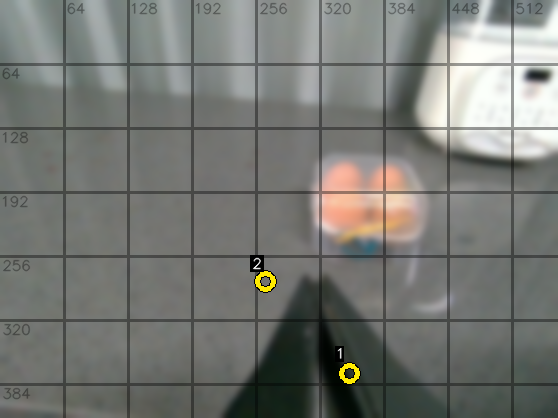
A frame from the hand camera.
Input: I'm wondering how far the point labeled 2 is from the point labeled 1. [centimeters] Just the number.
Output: 22.8
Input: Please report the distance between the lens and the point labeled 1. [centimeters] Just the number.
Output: 6.4
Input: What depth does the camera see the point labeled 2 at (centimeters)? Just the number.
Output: 28.9
